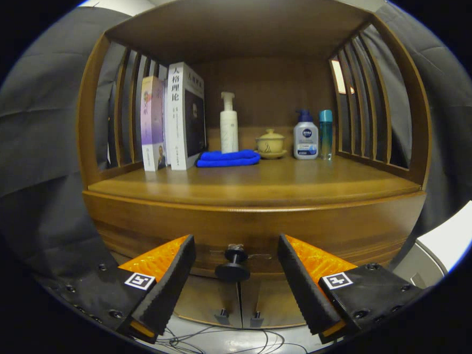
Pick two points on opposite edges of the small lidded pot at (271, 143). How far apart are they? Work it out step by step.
Real size ≈ 7.1 cm
Edges: (256, 145), (285, 143)
Apparent size = √((285 − 256)² + (145 − 143)²) = 29 px
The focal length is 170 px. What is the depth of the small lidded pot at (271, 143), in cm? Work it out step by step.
Distance = focal length × real size ÷ apparent size = 170 × 7.1 ÷ 29 = 41.6 cm
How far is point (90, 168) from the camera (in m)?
0.22
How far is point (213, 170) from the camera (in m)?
0.33
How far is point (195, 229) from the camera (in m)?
0.17
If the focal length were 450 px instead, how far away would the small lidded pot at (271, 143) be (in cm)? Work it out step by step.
Distance = focal length × real size ÷ apparent size = 450 × 7.1 ÷ 29 = 110.2 cm
